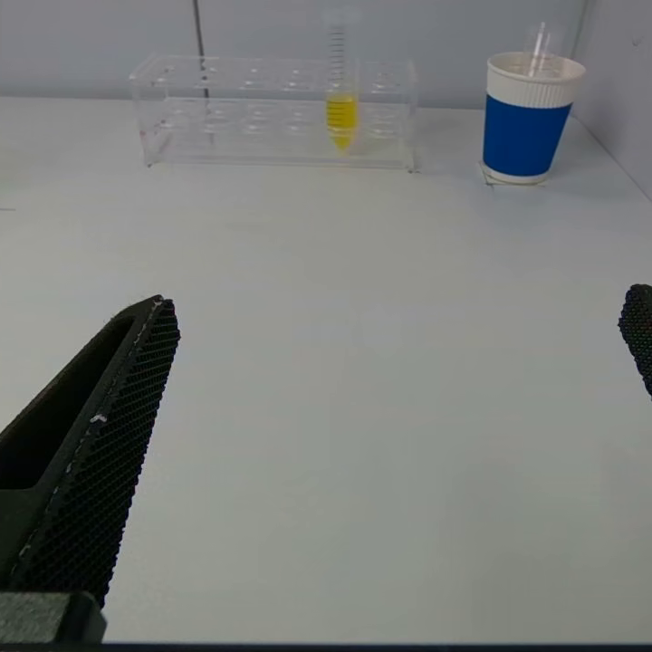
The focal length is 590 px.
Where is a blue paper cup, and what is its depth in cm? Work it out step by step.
Position in the image: (528, 100)
Opposite edges: (529, 184), (536, 76)
Apparent size = sqrt((536 - 529)^2 + (184 - 76)^2) = 108 px
Actual size: about 9.0 cm
Depth = focal length * actual size / apparent size = 590 * 9.0 / 108 = 49.2 cm
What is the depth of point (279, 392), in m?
0.299
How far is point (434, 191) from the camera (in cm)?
48.7
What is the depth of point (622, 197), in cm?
49.2
